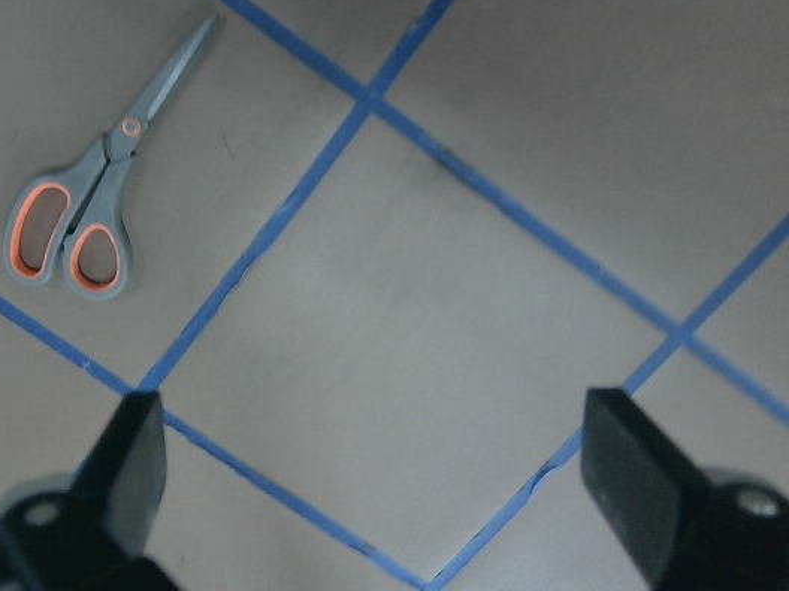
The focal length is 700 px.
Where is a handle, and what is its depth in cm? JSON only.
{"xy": [99, 226], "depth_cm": 41.0}
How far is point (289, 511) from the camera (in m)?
0.459
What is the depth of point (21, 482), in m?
0.466
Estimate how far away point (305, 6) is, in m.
0.385
